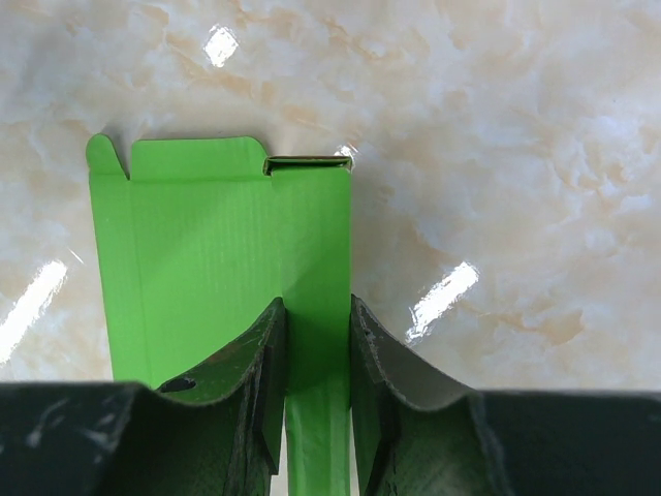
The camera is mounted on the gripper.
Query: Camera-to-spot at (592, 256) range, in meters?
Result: 0.186 meters
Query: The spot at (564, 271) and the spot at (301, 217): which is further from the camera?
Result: The spot at (564, 271)
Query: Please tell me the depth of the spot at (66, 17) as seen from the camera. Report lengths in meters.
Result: 0.195 meters
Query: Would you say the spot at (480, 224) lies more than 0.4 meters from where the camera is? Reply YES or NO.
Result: NO
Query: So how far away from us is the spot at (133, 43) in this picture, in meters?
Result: 0.194 meters
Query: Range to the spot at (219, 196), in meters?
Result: 0.203 meters
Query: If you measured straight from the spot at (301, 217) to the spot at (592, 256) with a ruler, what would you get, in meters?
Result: 0.146 meters
